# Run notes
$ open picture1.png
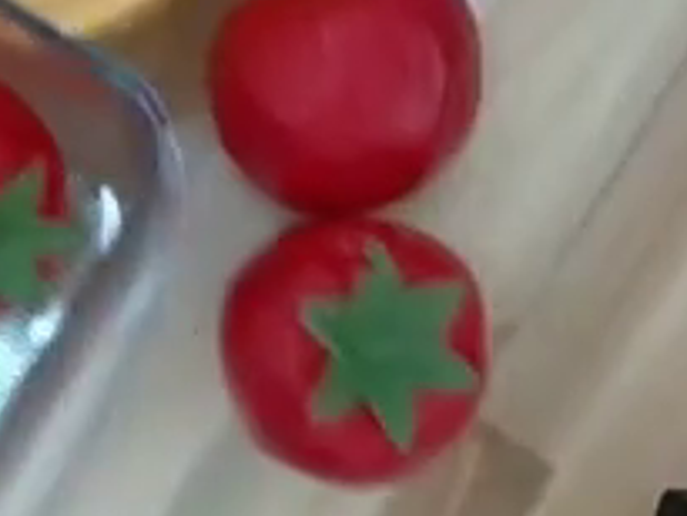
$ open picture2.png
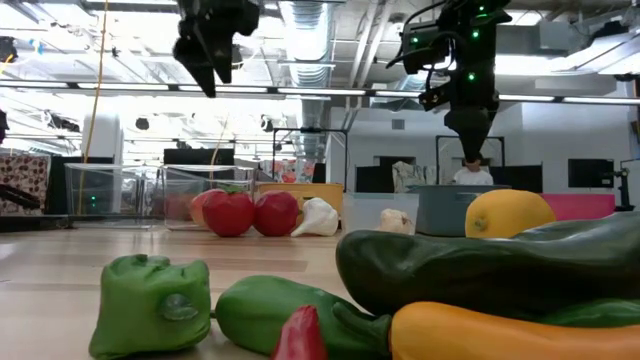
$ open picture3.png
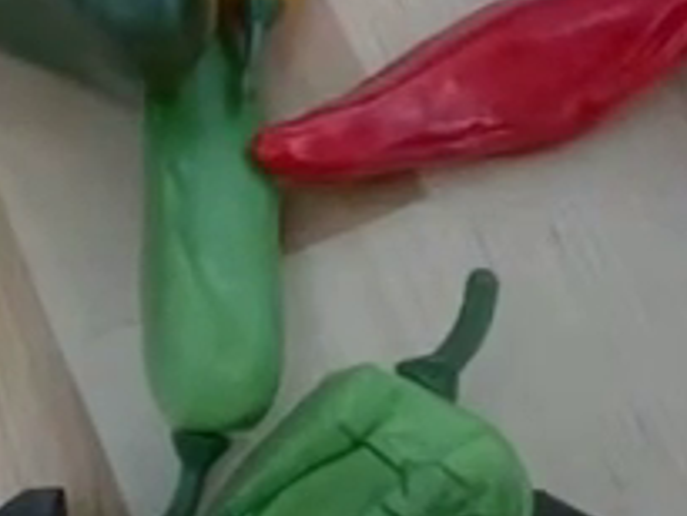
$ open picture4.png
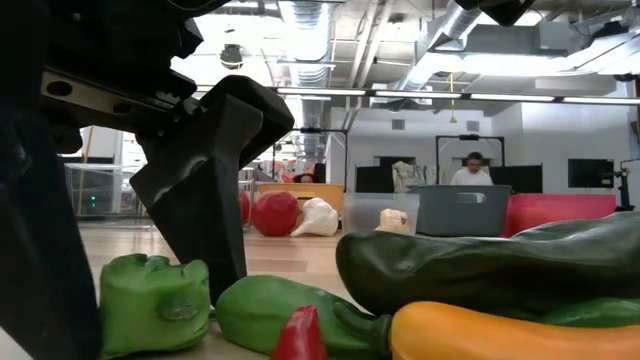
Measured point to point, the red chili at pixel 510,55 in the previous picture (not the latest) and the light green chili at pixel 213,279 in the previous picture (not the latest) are 3.9 cm apart.
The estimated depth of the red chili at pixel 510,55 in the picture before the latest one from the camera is 11.8 cm.
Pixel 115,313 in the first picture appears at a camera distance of 30.7 cm.
